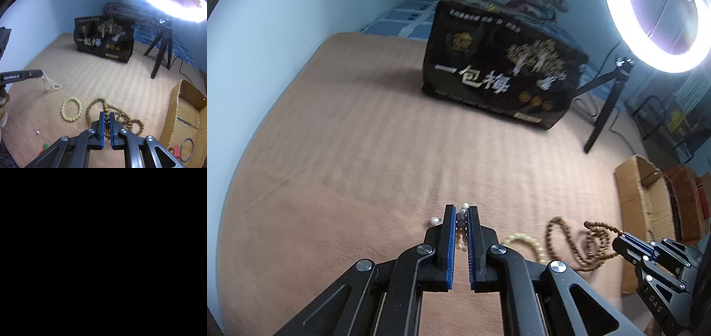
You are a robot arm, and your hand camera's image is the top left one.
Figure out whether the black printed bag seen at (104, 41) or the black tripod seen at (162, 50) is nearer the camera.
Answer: black tripod
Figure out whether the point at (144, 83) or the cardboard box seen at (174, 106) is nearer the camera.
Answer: cardboard box seen at (174, 106)
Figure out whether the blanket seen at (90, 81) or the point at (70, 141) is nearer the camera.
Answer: point at (70, 141)
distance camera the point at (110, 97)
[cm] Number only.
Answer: 20.9
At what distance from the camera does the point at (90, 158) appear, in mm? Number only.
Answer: 123
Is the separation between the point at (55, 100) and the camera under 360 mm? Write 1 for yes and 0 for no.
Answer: 1
